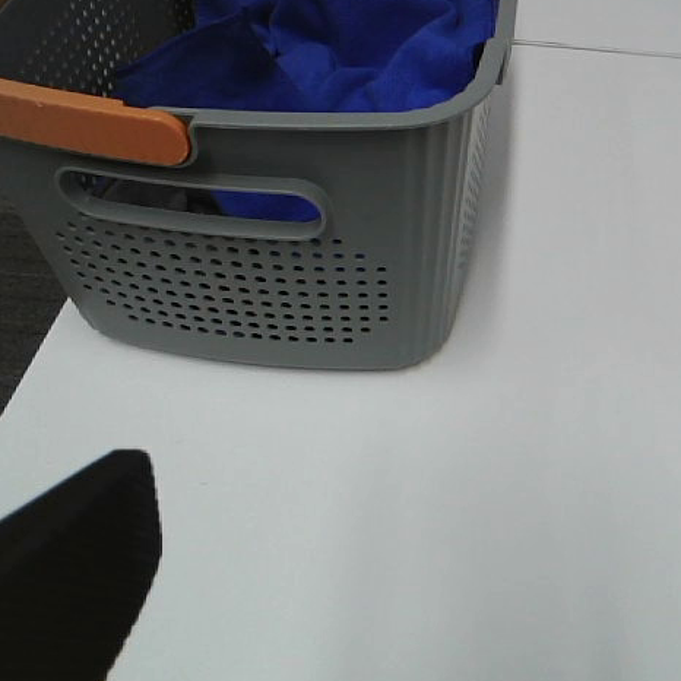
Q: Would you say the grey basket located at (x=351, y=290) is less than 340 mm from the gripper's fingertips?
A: yes
